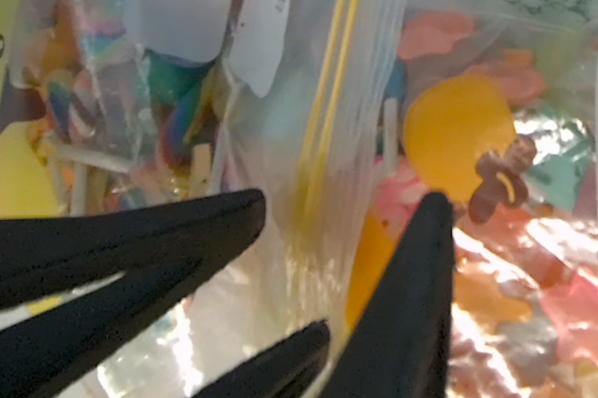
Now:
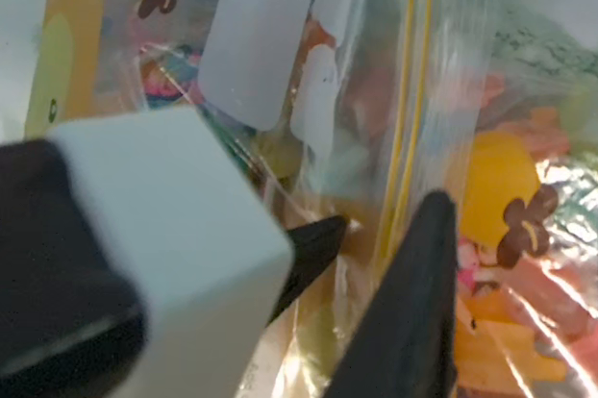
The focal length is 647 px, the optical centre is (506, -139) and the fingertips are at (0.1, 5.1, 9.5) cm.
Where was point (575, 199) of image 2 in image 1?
[557, 151]
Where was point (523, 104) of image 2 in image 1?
[498, 45]
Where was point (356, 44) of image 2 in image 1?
out of view
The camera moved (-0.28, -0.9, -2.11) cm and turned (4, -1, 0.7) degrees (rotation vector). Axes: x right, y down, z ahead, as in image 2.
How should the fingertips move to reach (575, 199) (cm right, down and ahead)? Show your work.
Match in image 1: (557, 151)
Lens distortion: small
Corrected for the turn = (557, 151) rotated by (-4, 1, -0.7) degrees = (574, 207)
Parallax in y = 207 − 199 = 8 px, too small to triangulate
Depth by eye ≈ 16.1 cm
Right of the camera ≈ 1.7 cm
Down from the camera ≈ 7.9 cm
From the fingertips = (right, down, depth) − fingertips = (1.7, 7.9, 16.1) − (0.1, 5.1, 9.5) = (1.6, 2.8, 6.6) cm
Between the fingers? no
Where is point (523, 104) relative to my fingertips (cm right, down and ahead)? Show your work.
Match in image 1: (498, 45)
Lens distortion: small, but non-square pixels can throw off triangulation
Depth by eye ≈ 18.8 cm
Right of the camera ≈ 0.5 cm
Down from the camera ≈ 6.6 cm
From the fingertips = (right, down, depth) − fingertips = (0.5, 6.6, 18.8) − (0.1, 5.1, 9.5) = (0.4, 1.5, 9.3) cm
Between the fingers? no
